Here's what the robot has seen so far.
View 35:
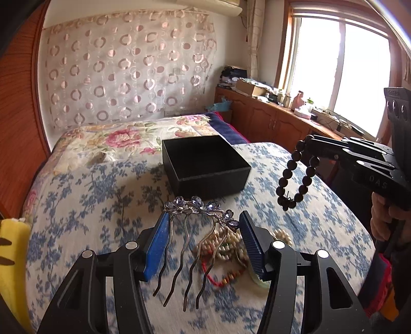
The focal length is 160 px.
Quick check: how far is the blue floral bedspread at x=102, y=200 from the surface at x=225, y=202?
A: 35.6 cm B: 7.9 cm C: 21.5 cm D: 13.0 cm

C

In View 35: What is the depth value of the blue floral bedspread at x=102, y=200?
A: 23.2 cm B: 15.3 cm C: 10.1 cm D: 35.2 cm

A

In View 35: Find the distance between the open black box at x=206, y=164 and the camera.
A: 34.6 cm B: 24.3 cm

A

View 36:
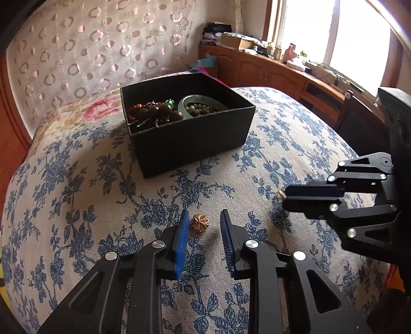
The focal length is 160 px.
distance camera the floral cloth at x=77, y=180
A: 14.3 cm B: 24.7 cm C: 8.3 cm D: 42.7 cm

A

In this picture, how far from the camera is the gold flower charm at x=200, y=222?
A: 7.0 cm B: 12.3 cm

B

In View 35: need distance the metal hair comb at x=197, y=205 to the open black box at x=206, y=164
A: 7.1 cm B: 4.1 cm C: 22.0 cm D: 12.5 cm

C

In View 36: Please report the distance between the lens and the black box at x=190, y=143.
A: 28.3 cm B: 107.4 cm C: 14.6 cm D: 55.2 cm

C

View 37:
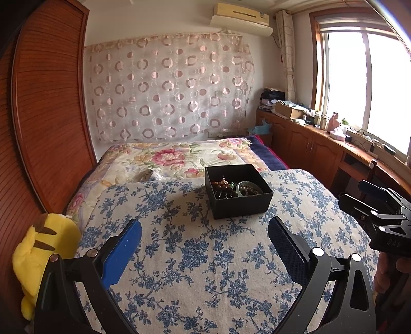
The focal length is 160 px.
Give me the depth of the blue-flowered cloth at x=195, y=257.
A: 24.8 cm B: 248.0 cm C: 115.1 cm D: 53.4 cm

A

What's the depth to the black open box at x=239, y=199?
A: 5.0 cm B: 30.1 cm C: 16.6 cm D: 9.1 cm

B

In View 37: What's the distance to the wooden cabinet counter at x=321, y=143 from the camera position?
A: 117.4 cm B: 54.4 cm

A

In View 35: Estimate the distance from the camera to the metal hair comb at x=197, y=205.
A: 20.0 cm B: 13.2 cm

B

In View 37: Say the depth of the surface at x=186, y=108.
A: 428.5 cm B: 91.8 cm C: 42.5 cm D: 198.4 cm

D

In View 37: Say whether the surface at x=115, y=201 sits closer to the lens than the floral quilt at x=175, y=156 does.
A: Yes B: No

A

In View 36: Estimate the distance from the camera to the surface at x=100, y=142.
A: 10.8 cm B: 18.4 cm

B

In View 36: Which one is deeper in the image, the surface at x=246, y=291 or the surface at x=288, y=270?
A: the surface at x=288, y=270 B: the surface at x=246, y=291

B

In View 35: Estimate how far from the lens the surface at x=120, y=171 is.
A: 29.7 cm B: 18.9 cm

A

